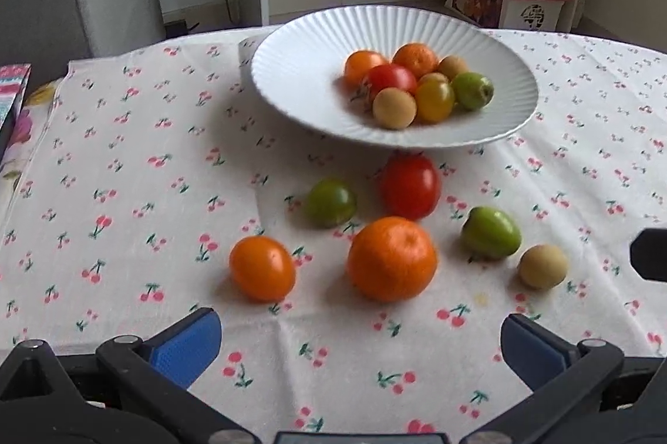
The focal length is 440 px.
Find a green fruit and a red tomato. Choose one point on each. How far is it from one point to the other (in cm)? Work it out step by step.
Green fruit: pixel (490, 232), depth ~ 22.7 cm
Red tomato: pixel (408, 179), depth ~ 24.1 cm
Gap in the image plane ~ 5.1 cm
Depth gap = 24.1 - 22.7 = 1.4 cm
Total distance = sqrt(gap in the image plane**2 + depth gap**2) = sqrt(5.1**2 + 1.4**2) = 5.3 cm
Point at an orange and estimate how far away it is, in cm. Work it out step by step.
Pixel: (392, 256)
Edge pixels: (350, 246), (434, 274)
Size in the image = sqrt((434 - 350)**2 + (274 - 246)**2) = 89 px
Actual size ~ 4.1 cm
Depth = focal length * actual size / size in the image = 440 * 4.1 / 89 = 20.3 cm
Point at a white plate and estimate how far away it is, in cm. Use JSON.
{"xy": [297, 65], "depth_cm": 31.6}
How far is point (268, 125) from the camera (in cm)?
30.8
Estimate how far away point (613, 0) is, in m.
1.069
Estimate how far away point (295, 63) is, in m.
0.316
